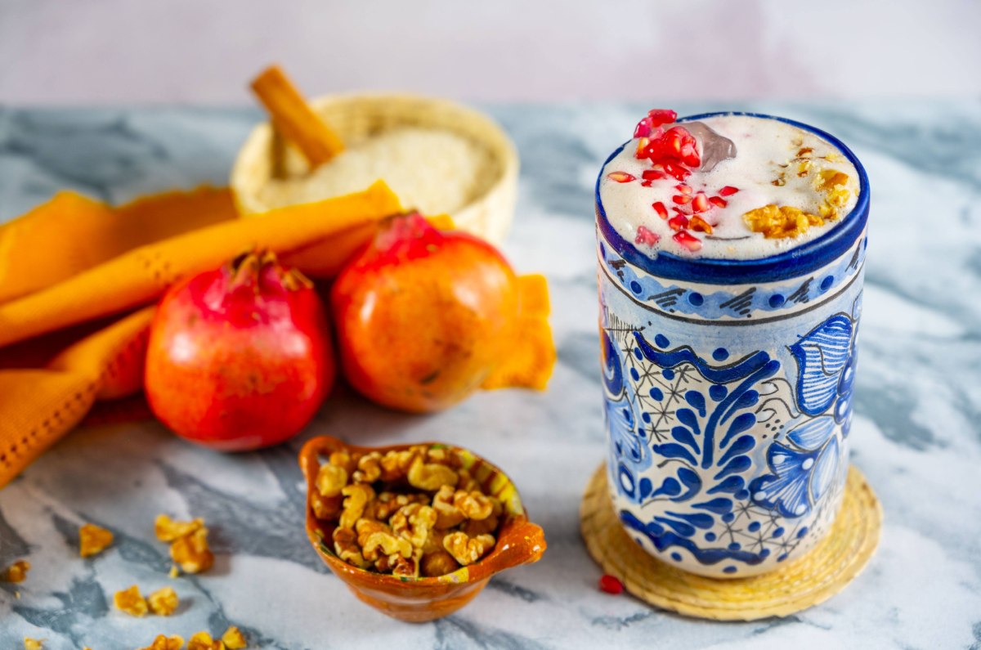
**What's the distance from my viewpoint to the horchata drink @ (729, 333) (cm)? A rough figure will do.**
54 cm.

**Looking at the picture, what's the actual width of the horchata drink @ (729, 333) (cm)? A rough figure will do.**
I'd say 8 cm.

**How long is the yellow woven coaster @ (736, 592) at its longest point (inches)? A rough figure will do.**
Around 4 in, longest side.

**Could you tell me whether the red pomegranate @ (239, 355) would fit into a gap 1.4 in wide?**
No

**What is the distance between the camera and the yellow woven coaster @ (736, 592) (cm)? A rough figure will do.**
About 60 cm.

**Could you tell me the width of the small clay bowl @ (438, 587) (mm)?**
Looks like 77 mm.

